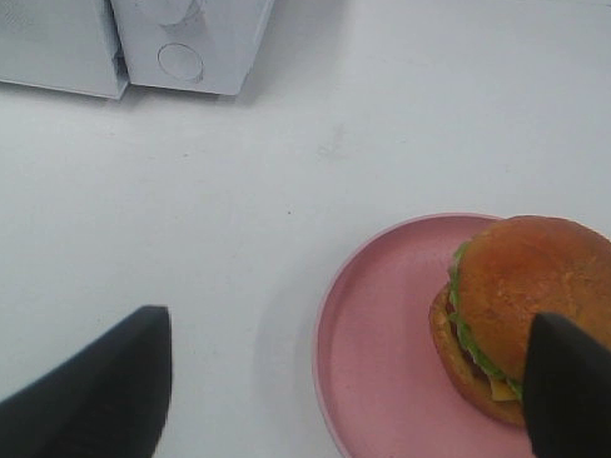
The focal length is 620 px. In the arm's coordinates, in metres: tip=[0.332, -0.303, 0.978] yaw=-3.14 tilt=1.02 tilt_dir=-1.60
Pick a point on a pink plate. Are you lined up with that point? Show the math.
Pink plate: pixel (374, 394)
Where the gripper would land if lowered straight down: below the image
Offset right in the image ≈ 0.030 m
Offset up in the image ≈ 0.078 m
Image right, in the arm's axes = (cos(yaw), sin(yaw)) = (cos(-3.14), sin(-3.14)) = (-1.000, -0.002)
Image up, in the arm's axes = (-sin(yaw), cos(yaw)) = (0.002, -1.000)
Move = offset right * image right + offset up * image up = 0.030 * (-1.000, -0.002) + 0.078 * (0.002, -1.000) = (-0.030, -0.078) m
Target = tip + move = (0.332, -0.303) + (-0.030, -0.078) = (0.302, -0.381) m
Length of the move = sqrt((-0.030)^2 + (-0.078)^2) = 0.084 m
Lined up (within 0.02 m)? 0.084 >= 0.02, so no
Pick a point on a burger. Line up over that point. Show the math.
Burger: pixel (537, 290)
Where the gripper would land if lowered straight down: below the image
Offset right in the image ≈ 0.103 m
Offset up in the image ≈ 0.102 m
Image right, in the arm's axes = (cos(yaw), sin(yaw)) = (cos(-3.14), sin(-3.14)) = (-1.000, -0.002)
Image up, in the arm's axes = (-sin(yaw), cos(yaw)) = (0.002, -1.000)
Move = offset right * image right + offset up * image up = 0.103 * (-1.000, -0.002) + 0.102 * (0.002, -1.000) = (-0.103, -0.102) m
Target = tip + move = (0.332, -0.303) + (-0.103, -0.102) = (0.229, -0.405) m
Length of the move = sqrt((-0.103)^2 + (-0.102)^2) = 0.145 m
Lined up already (within 0.02 m)? 0.145 >= 0.02, so no
